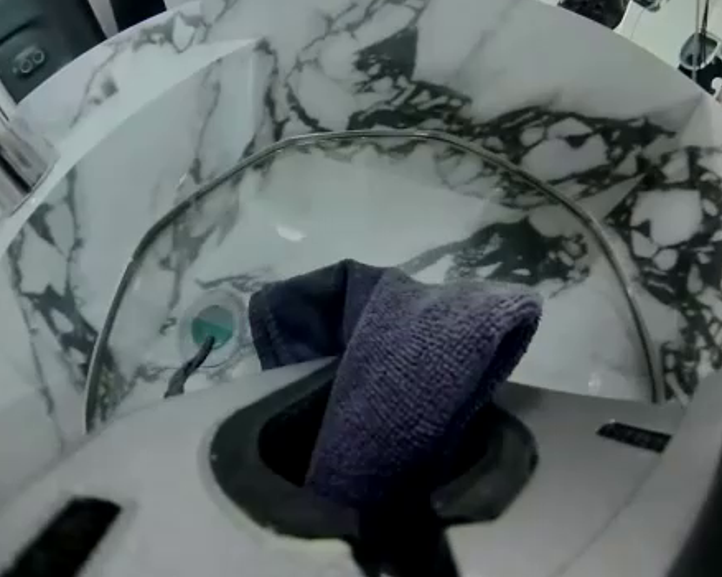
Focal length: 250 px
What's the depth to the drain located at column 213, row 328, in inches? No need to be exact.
7 inches
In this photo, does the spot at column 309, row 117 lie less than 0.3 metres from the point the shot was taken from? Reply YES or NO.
YES
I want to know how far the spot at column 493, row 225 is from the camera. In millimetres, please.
197 millimetres
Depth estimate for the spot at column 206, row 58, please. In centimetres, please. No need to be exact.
11 centimetres
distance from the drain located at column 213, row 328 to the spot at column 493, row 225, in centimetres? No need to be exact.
24 centimetres
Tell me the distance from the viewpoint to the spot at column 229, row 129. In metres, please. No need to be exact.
0.15 metres
